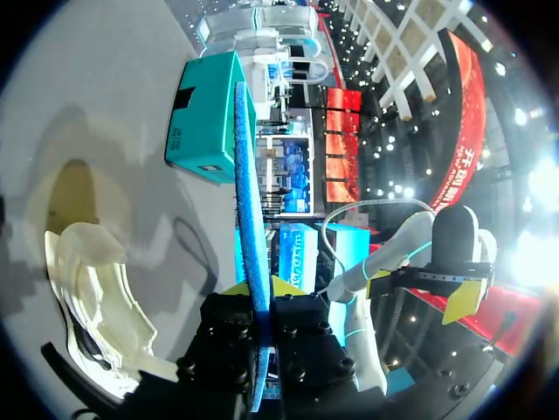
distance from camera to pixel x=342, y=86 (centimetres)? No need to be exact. It's about 569 centimetres away.
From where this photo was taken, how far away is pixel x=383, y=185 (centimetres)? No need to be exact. I'd estimate 532 centimetres.
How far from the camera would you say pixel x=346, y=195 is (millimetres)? It's roughly 6181 millimetres from the lens.
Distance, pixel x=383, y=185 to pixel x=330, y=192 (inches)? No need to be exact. 75 inches or so.
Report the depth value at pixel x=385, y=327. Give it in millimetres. Somewhere near 4155 millimetres.
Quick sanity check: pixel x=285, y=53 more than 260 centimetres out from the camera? Yes
